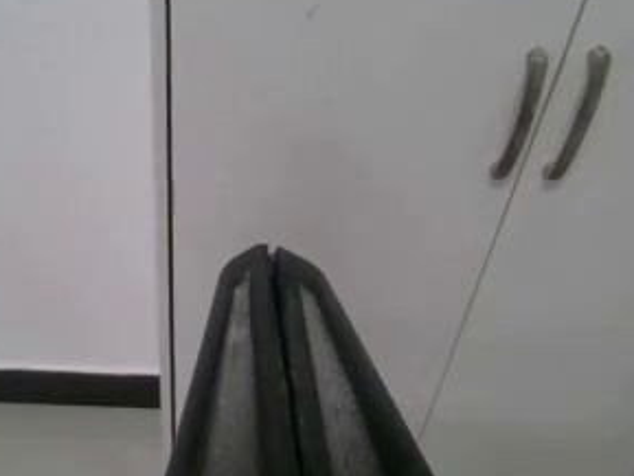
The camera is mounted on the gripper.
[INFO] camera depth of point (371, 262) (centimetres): 52.9
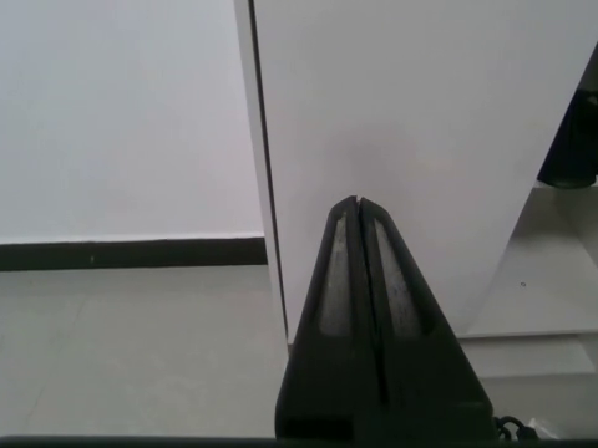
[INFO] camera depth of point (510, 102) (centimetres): 28.4
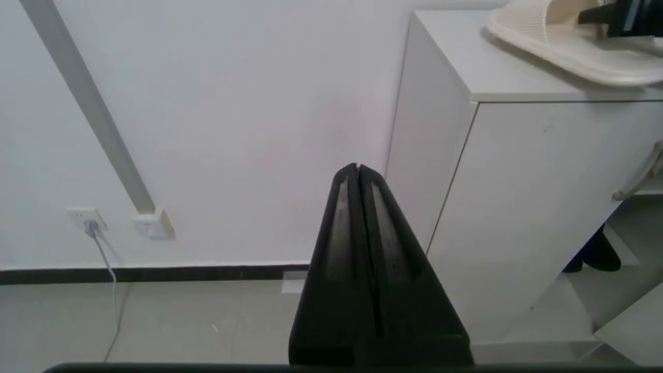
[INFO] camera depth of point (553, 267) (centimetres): 51.9
